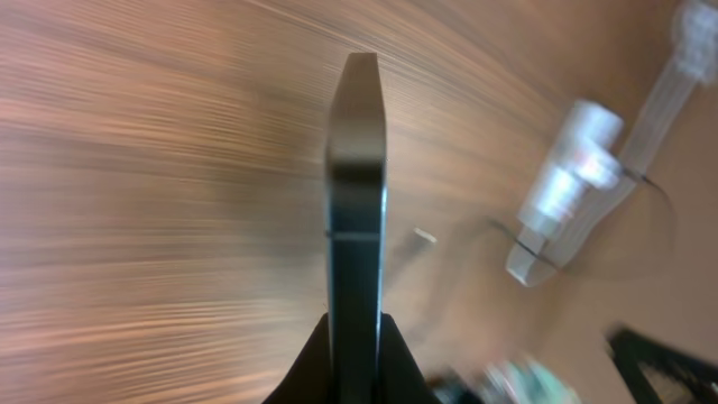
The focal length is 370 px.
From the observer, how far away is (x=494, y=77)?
16.25 inches

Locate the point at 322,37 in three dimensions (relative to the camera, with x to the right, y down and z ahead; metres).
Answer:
(-0.027, -0.121, 0.265)

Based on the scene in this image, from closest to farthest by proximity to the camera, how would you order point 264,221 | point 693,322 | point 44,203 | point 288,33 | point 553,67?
point 44,203, point 288,33, point 264,221, point 553,67, point 693,322

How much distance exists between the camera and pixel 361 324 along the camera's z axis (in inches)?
2.44

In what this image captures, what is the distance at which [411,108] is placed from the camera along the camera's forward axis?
0.352 metres

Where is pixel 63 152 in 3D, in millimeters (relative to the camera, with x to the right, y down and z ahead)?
(-165, -29, 200)

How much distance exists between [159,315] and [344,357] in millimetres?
272

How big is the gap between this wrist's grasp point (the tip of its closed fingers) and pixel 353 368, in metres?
0.031

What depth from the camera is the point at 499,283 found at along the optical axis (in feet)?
2.329

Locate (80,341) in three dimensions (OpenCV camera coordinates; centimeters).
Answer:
(-19.5, 9.7, 25.1)

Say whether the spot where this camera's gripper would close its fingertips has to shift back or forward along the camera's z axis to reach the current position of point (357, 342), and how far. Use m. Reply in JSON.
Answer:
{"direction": "back", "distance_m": 0.032}

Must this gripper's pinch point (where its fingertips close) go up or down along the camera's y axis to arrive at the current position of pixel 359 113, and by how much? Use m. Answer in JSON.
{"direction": "up", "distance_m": 0.047}

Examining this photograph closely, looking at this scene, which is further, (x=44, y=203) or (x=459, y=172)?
(x=459, y=172)

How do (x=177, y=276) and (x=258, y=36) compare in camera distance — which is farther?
(x=177, y=276)

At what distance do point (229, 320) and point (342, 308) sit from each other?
30.3 cm

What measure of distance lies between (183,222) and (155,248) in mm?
26

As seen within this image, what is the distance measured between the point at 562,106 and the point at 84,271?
612 millimetres

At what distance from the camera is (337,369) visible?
0.065 meters

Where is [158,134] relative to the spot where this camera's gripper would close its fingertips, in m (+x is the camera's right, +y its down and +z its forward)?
(-0.125, -0.077, 0.131)

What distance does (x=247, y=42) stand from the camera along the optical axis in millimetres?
235

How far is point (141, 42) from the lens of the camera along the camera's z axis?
20.0 centimetres

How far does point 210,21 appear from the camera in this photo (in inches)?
8.53

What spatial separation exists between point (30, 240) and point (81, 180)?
4.5cm

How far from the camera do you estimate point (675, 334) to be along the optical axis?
2.401 feet

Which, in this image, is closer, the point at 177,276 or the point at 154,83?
the point at 154,83

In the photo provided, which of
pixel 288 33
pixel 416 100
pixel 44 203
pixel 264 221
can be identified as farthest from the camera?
pixel 416 100

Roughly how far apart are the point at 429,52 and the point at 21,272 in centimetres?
34.2
